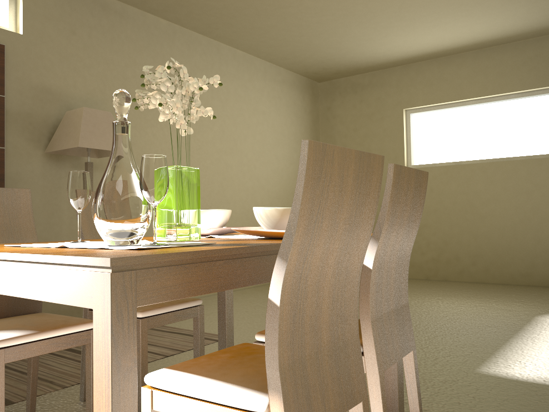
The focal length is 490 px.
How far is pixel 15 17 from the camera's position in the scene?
406cm

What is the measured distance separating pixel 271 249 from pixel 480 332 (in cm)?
286

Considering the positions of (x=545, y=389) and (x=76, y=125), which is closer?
(x=545, y=389)

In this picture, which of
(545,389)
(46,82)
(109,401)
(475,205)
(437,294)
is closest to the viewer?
(109,401)

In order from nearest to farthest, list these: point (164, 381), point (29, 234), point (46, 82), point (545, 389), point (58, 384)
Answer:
point (164, 381)
point (29, 234)
point (545, 389)
point (58, 384)
point (46, 82)

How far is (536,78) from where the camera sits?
5.91 meters

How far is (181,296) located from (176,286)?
0.03 meters

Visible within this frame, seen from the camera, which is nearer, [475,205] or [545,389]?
[545,389]

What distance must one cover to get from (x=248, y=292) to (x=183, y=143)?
1913 millimetres

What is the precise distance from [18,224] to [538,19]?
5.55 meters

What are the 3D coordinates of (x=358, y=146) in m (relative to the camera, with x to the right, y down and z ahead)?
(1.25, -0.88, 7.31)

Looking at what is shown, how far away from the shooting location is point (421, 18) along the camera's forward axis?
5281 millimetres

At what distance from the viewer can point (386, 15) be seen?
5.19 metres

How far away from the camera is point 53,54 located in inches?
166

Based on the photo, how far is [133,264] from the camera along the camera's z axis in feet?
3.23

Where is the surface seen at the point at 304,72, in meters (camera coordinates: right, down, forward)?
(0.44, -1.95, 7.15)

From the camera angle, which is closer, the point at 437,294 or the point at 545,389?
the point at 545,389

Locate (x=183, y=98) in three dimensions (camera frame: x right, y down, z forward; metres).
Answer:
(-0.33, -0.38, 1.75)

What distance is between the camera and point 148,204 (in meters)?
1.33

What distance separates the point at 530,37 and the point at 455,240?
2640 millimetres

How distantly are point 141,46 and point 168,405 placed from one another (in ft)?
14.6

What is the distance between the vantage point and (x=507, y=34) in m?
5.79

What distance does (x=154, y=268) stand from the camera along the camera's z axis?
1.02 metres
